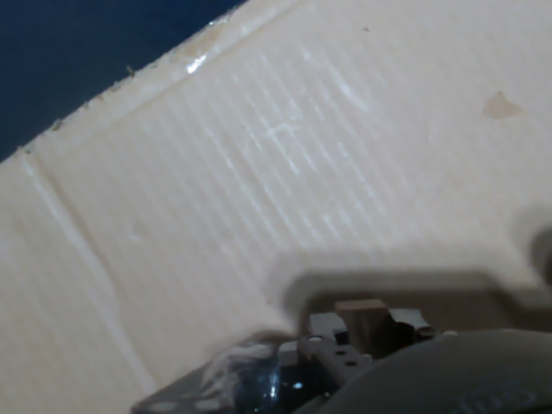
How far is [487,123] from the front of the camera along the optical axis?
0.24m

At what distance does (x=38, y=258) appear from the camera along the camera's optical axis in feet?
0.79

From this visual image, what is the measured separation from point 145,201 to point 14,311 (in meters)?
0.08

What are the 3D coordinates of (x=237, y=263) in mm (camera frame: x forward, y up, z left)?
(238, -26, 18)

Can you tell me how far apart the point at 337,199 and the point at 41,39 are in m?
0.16

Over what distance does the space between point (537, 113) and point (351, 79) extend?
0.09 metres

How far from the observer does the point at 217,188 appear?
239 mm

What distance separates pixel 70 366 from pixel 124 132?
11.0 cm

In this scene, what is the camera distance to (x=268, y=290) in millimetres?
238

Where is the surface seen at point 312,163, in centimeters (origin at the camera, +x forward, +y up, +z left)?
(23.8, 2.0, -1.7)

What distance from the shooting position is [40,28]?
24.4 cm

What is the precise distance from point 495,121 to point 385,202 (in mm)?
61

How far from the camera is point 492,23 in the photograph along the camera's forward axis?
0.779 ft

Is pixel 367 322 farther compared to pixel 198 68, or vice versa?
pixel 198 68

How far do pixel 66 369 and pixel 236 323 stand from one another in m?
0.08

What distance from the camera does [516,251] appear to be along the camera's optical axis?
235mm

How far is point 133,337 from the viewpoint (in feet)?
0.78

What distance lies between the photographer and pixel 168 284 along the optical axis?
0.24 m

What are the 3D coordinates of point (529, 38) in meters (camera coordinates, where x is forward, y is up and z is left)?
(0.237, 0.076, -0.114)

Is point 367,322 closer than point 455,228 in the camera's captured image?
Yes
